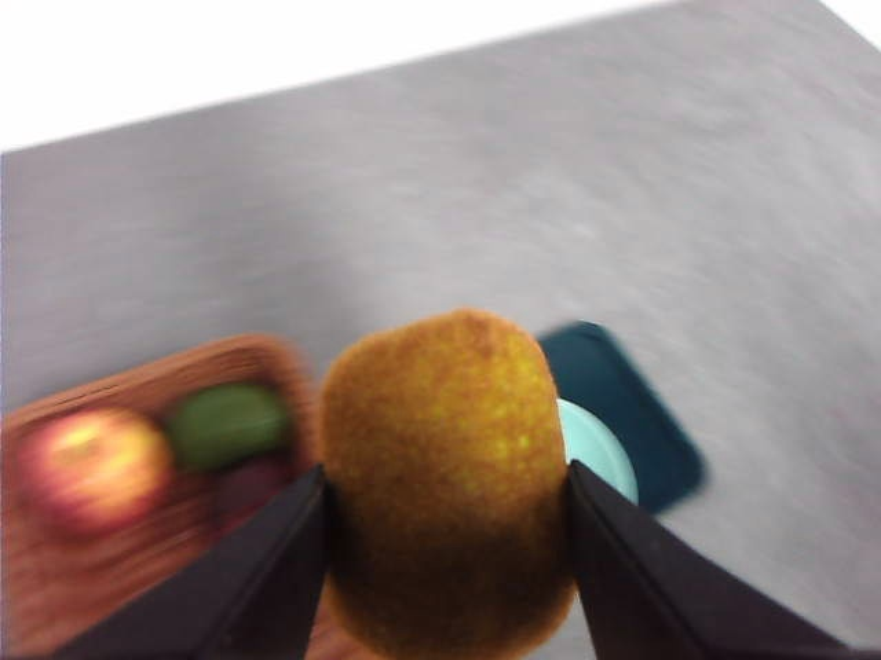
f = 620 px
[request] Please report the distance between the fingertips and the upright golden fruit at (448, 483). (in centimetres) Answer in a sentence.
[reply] Measured at the fingertips, my distance to the upright golden fruit at (448, 483) is 1.9cm.
